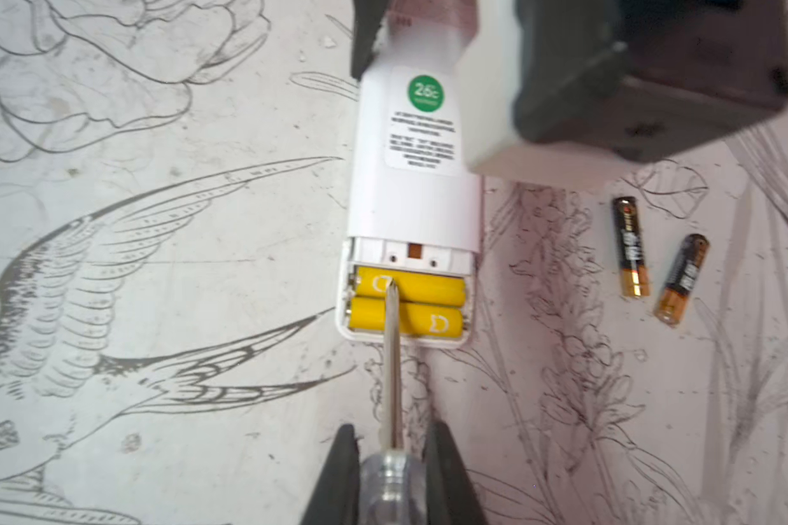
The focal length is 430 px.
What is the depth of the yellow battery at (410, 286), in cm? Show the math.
Real span ≈ 4.3 cm
Edge pixels: (354, 280), (465, 293)
Span in the image = √((465 - 354)² + (293 - 280)²) = 112 px
Depth = focal length × real span / span in the image = 430 × 4.3 / 112 = 16.5 cm
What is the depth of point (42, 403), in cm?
14.1
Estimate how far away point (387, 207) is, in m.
0.162
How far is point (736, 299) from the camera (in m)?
0.214
